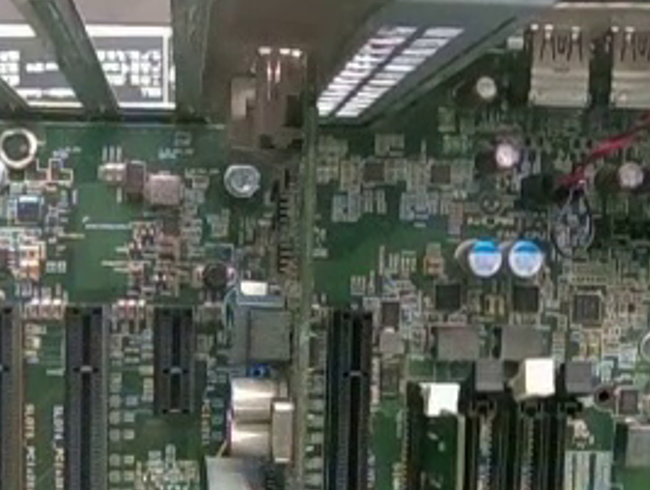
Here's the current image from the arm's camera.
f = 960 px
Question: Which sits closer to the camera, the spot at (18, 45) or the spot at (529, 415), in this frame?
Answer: Comparing the spot at (18, 45) and the spot at (529, 415), the smaller distance from the camera belongs to the spot at (18, 45).

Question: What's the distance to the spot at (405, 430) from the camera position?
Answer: The distance from the camera to the spot at (405, 430) is 23.0 cm.

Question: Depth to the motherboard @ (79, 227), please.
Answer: From the viewpoint of this photo, the motherboard @ (79, 227) is 22.1 cm away.

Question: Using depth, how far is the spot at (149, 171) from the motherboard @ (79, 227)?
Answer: The straight-line distance between the spot at (149, 171) and the motherboard @ (79, 227) is 2.1 cm.

